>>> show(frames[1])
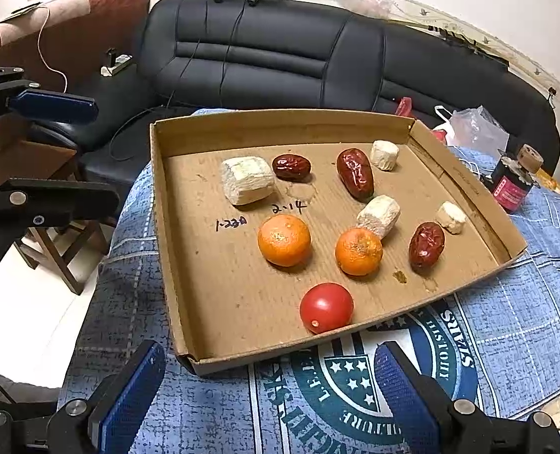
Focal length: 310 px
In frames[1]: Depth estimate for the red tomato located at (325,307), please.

about 16 centimetres

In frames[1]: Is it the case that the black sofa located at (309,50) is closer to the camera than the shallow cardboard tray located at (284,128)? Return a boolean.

false

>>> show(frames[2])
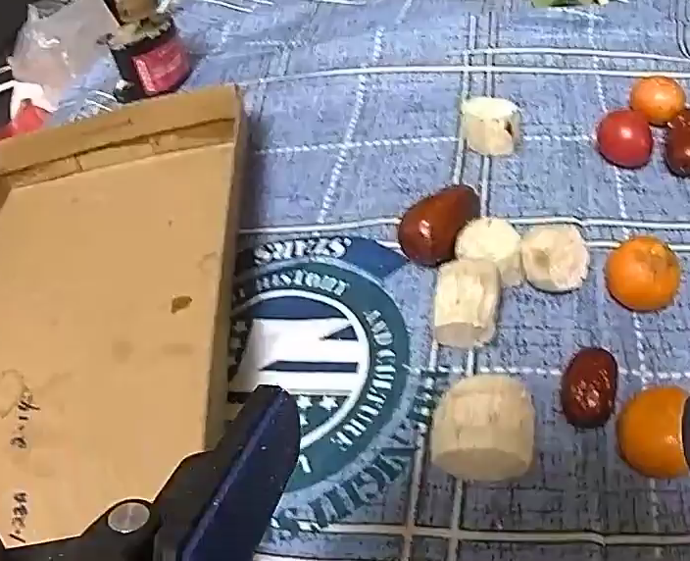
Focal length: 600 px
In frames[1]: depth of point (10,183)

about 8 centimetres

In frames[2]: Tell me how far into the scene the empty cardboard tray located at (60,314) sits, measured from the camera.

about 30 centimetres

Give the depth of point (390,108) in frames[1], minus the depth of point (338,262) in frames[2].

71 centimetres

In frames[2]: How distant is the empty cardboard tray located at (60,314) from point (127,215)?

about 8 centimetres

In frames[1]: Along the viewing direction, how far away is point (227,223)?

about 22 centimetres

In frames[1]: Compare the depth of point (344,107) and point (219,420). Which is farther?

point (344,107)

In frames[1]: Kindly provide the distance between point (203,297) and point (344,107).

about 102 centimetres

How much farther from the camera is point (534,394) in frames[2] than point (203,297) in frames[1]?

5 centimetres

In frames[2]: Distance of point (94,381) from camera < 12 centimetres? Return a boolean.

false

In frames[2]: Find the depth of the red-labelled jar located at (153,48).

about 43 centimetres

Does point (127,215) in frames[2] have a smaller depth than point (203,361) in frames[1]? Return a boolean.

false

